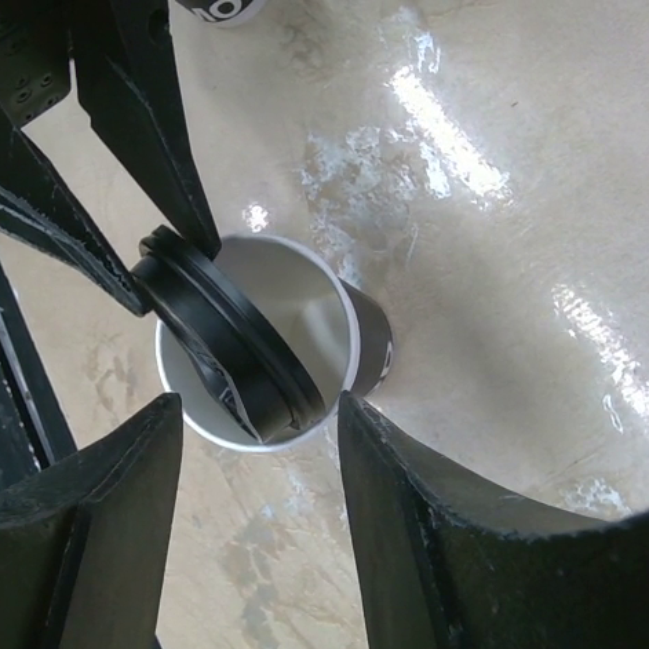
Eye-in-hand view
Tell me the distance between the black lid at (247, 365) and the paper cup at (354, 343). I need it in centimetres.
5 cm.

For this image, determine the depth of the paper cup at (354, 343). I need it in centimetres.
20 cm.

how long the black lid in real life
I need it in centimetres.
8 cm.

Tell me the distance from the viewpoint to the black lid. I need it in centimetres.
16 cm.

